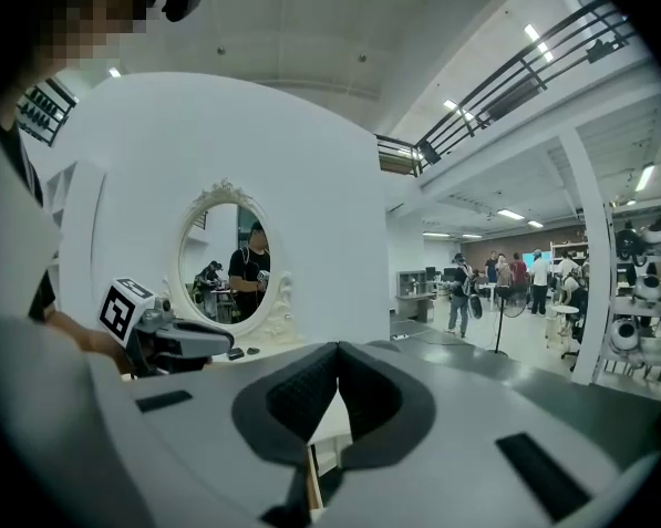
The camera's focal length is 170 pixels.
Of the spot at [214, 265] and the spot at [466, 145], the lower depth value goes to the spot at [214, 265].
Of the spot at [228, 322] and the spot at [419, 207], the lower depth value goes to the spot at [228, 322].
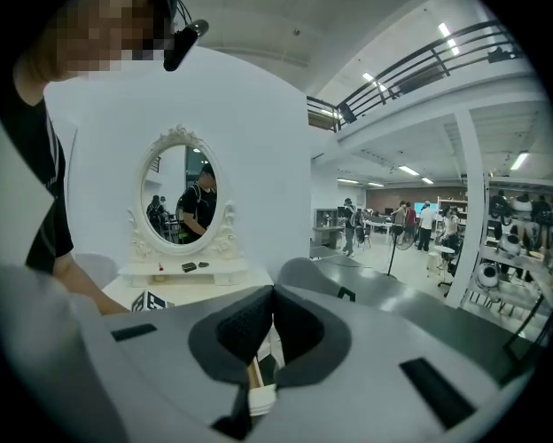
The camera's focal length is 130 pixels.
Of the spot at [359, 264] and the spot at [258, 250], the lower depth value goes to the spot at [258, 250].
